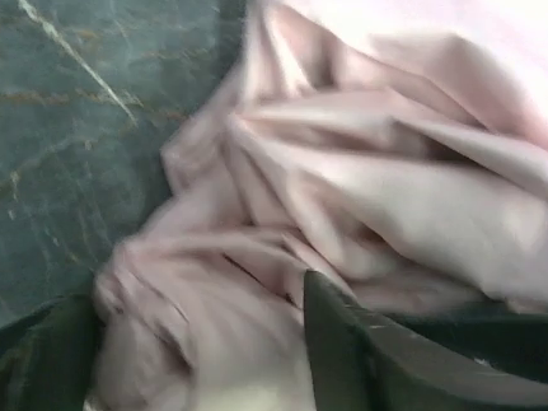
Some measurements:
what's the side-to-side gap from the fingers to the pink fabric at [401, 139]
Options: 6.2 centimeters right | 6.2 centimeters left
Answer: 6.2 centimeters right
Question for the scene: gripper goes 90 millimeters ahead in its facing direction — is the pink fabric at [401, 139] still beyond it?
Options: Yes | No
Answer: No
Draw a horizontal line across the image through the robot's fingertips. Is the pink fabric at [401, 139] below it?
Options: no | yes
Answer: no
